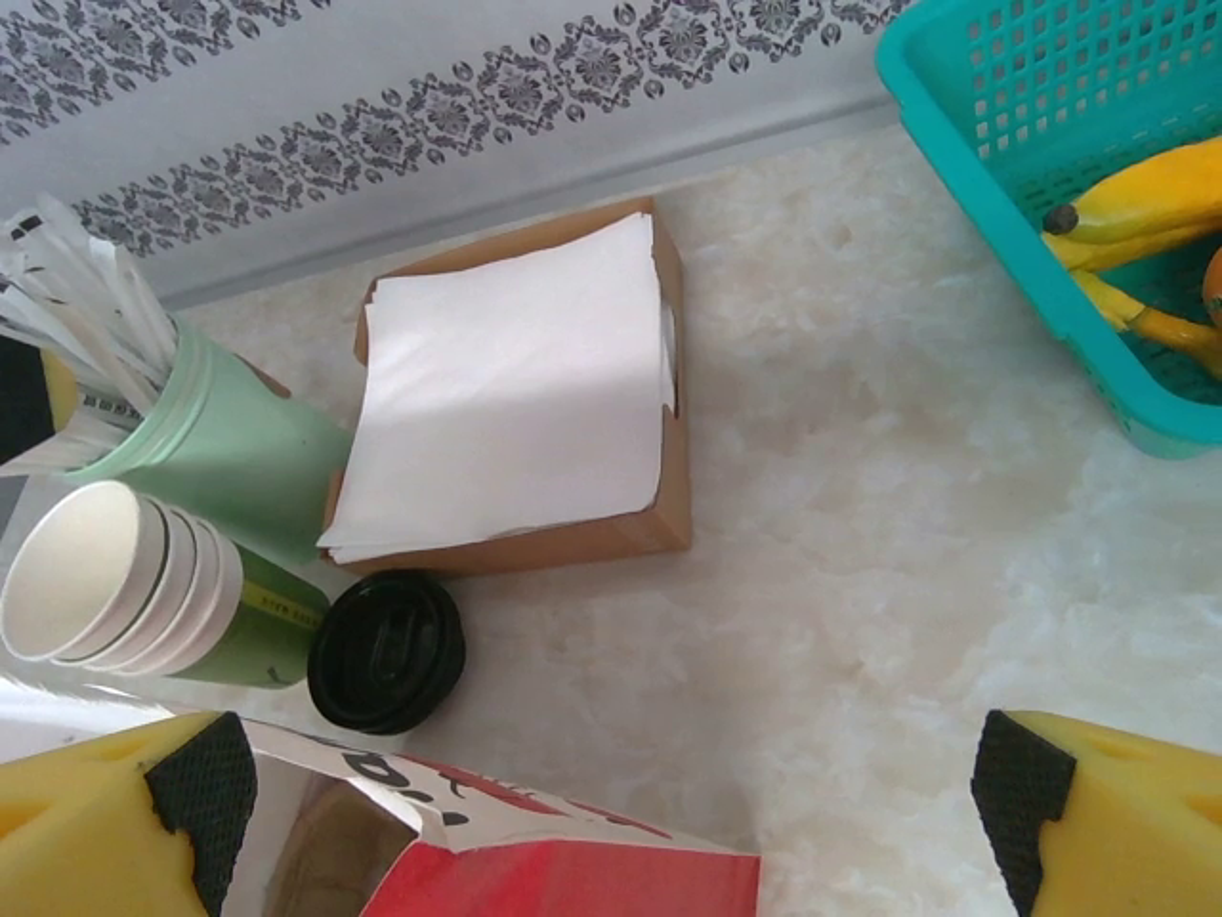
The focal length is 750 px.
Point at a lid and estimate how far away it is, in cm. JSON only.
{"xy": [388, 654], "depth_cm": 42.5}
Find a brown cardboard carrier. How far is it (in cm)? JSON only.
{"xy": [655, 530], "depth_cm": 37.9}
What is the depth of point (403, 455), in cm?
45.2
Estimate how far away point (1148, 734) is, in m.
0.296
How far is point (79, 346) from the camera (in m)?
0.352
